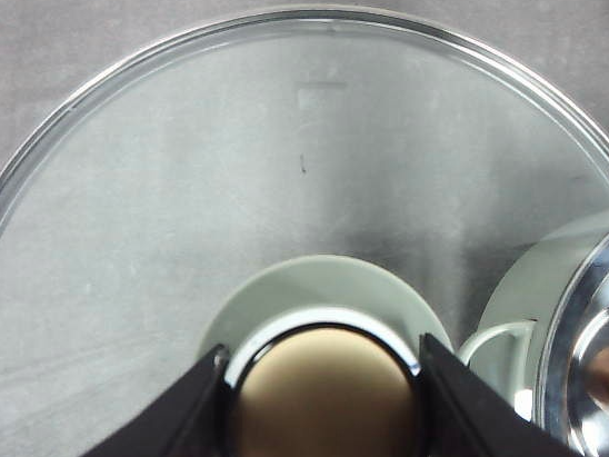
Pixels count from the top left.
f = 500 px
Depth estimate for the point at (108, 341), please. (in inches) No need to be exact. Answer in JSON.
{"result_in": 16}
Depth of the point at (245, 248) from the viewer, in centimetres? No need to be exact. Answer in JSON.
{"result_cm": 40}
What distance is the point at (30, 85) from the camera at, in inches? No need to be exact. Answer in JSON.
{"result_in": 18}
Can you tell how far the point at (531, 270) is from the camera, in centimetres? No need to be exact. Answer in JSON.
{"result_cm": 31}
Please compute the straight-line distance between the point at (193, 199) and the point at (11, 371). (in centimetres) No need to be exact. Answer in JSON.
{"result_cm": 19}
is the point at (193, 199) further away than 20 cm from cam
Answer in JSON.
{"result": true}
